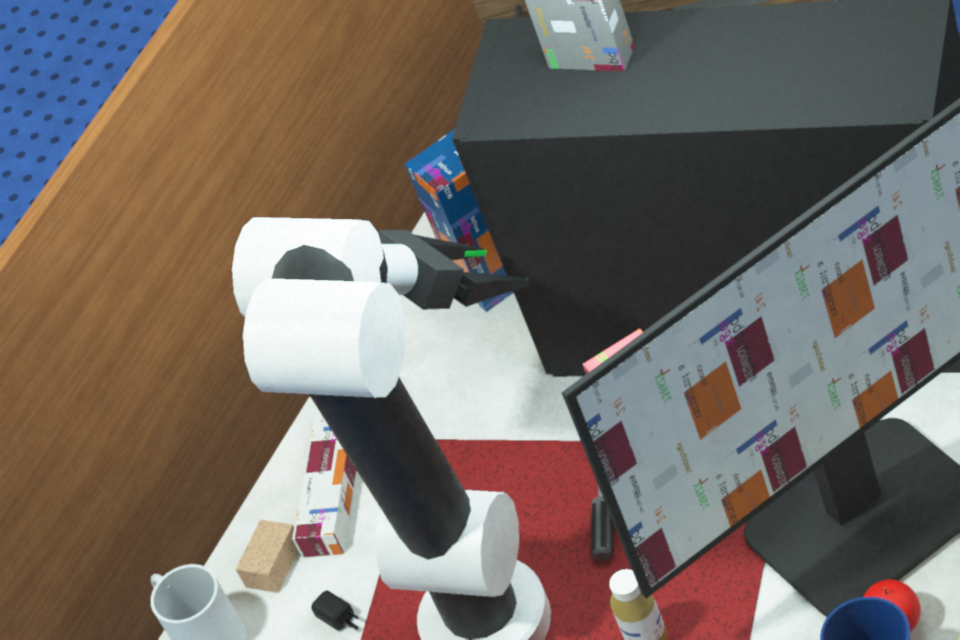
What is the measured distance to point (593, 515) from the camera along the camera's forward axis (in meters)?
2.99

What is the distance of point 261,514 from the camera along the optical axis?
3156mm

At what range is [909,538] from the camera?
9.439 feet

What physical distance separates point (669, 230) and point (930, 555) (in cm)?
43.0

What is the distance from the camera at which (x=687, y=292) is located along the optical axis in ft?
9.86

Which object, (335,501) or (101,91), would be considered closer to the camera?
(335,501)

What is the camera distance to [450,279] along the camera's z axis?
2.84 metres

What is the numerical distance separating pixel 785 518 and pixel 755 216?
321 millimetres

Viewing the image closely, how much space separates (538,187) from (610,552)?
394 millimetres

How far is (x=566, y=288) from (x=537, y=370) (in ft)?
0.56

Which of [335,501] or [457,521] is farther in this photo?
[335,501]

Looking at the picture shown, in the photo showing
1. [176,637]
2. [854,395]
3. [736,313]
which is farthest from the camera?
[176,637]

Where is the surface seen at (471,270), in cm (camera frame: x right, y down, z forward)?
(-1.0, -5.7, 321.1)

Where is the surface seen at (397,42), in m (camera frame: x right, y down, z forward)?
(-0.102, -0.343, 3.469)

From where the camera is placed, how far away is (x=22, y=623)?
9.941ft

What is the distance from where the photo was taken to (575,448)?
309.0cm

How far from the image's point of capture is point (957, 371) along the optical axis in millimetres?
3015

